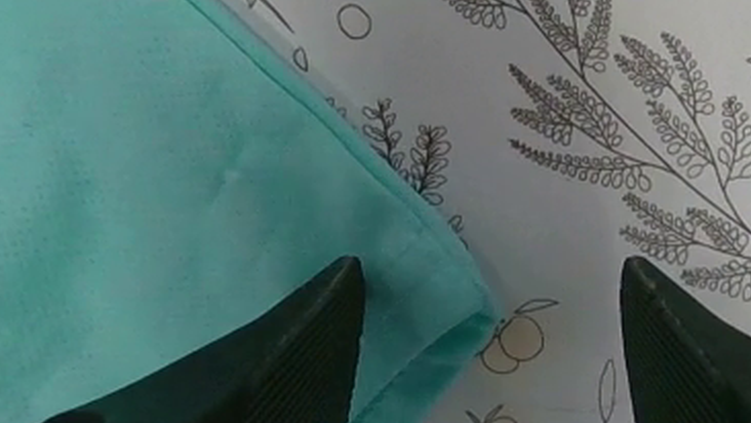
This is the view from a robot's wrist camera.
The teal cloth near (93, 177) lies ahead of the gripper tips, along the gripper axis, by 0.5 in.
